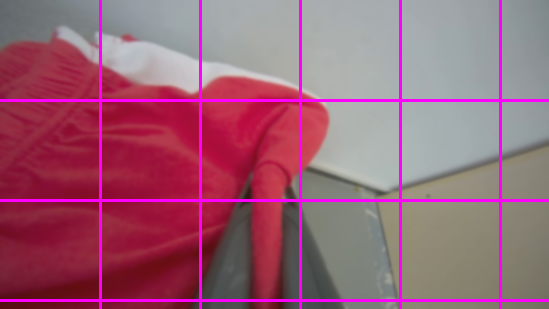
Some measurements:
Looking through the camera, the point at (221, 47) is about 35 cm away.
